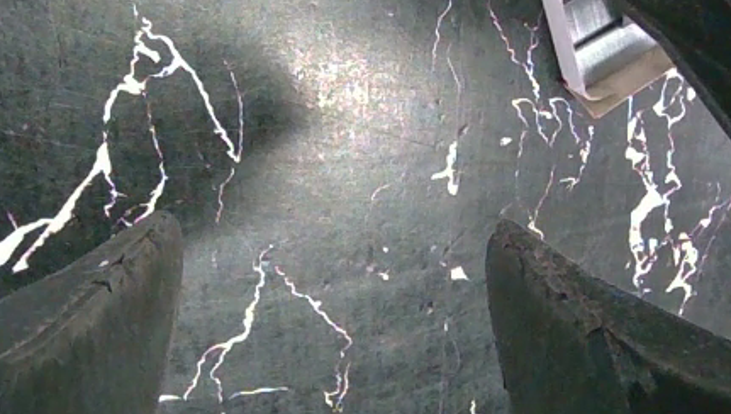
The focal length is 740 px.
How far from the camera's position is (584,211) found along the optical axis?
240 mm

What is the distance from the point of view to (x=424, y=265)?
0.221 metres

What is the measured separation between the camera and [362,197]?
0.204 metres

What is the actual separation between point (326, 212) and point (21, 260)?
77 millimetres

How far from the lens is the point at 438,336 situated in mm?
234

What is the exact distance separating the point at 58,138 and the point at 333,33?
7.1 centimetres

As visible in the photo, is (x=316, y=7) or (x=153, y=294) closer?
(x=153, y=294)

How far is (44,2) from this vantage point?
0.153 m

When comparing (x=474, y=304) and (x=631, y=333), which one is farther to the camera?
(x=474, y=304)

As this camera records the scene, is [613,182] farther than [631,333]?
Yes

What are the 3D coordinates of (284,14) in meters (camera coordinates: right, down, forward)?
(-0.020, -0.047, 0.176)

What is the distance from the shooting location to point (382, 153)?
20.1cm

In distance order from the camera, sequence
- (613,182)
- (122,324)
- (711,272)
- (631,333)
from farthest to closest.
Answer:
(711,272)
(613,182)
(122,324)
(631,333)

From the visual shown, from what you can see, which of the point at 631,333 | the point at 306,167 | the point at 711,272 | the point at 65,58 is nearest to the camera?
the point at 631,333

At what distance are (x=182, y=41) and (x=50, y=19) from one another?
29mm

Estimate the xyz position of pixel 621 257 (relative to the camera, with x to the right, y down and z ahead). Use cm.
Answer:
(8.7, 1.7, 25.5)

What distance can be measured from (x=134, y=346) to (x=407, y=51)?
109 millimetres

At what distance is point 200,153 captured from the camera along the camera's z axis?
18.0cm

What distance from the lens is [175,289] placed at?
0.147 m

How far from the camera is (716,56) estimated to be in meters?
0.163

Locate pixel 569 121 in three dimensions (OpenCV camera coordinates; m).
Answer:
(0.062, -0.026, 0.224)

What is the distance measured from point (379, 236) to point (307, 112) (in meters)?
0.044
